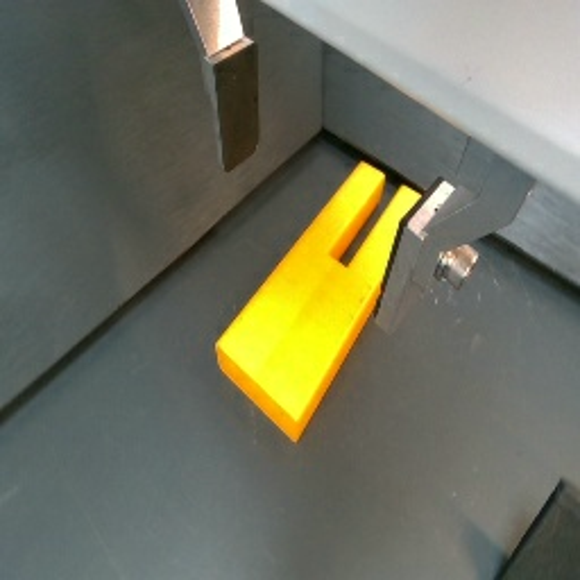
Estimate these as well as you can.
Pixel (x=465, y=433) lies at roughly 0.180 m from the camera.
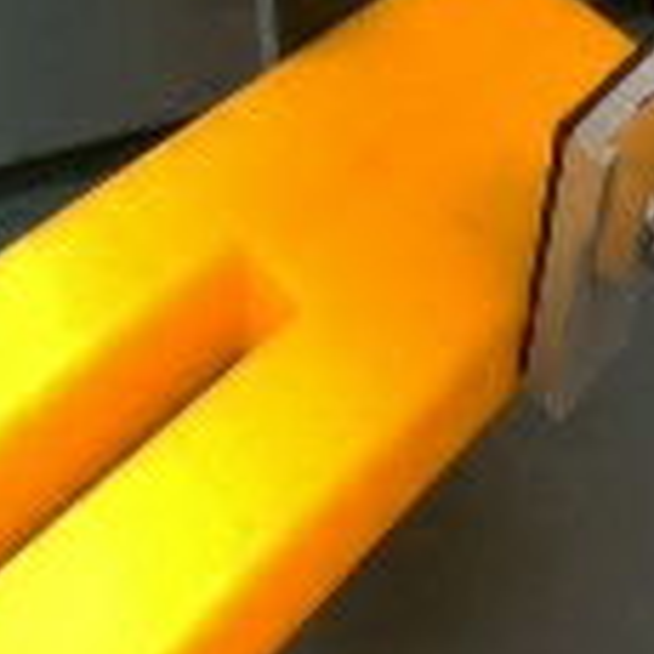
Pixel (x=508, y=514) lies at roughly 0.183 m from the camera.
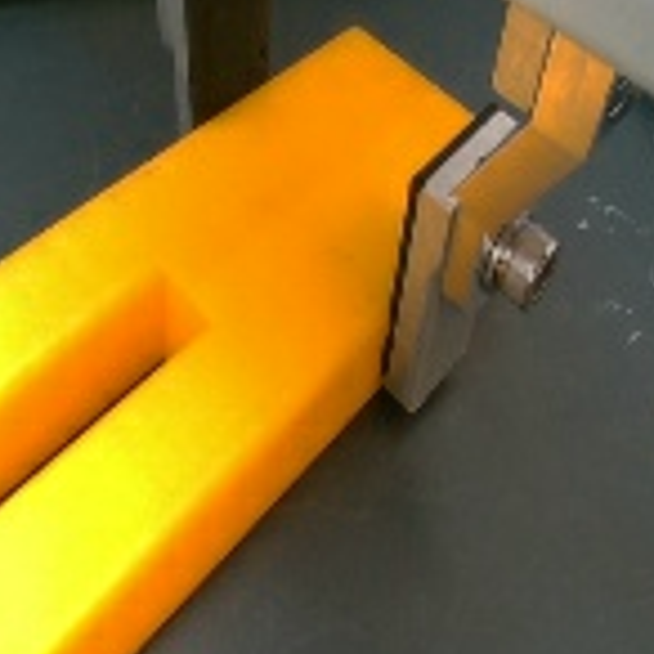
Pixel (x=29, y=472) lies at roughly 0.111 m from the camera.
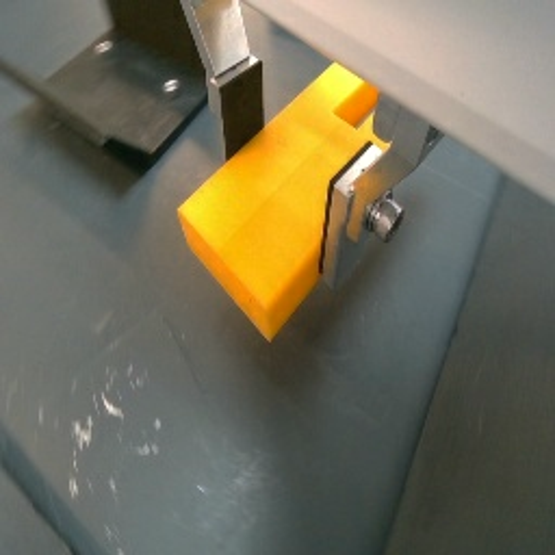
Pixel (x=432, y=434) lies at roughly 0.148 m from the camera.
